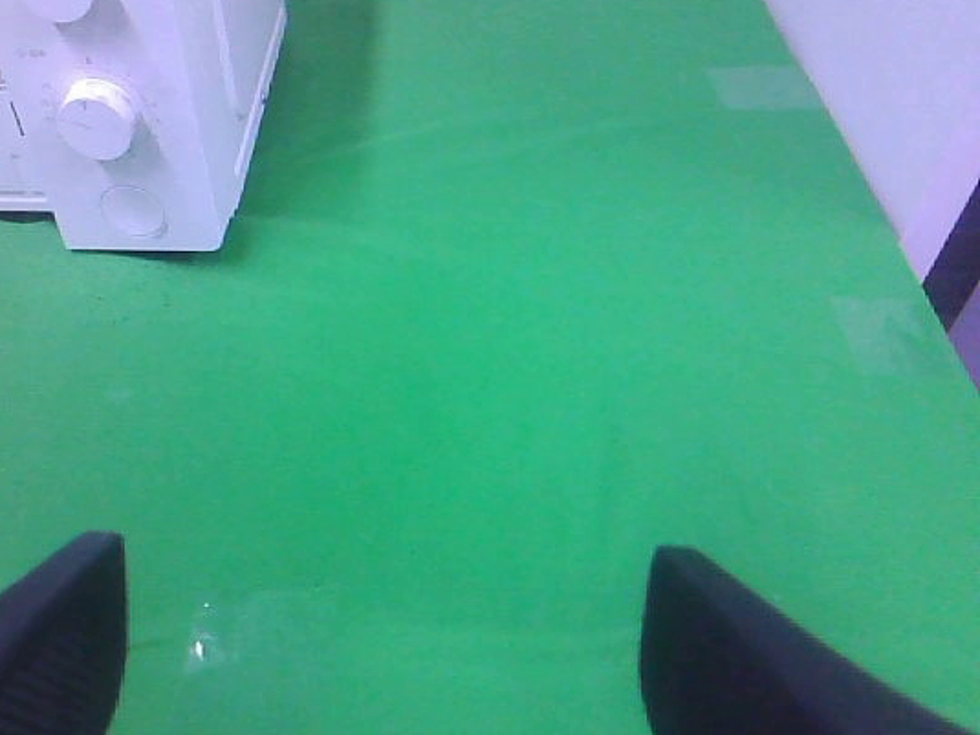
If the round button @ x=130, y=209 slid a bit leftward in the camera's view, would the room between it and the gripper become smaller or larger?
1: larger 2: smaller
1
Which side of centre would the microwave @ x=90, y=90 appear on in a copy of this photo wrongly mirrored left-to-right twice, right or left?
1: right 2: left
2
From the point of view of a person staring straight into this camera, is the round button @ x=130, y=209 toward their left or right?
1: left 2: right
2
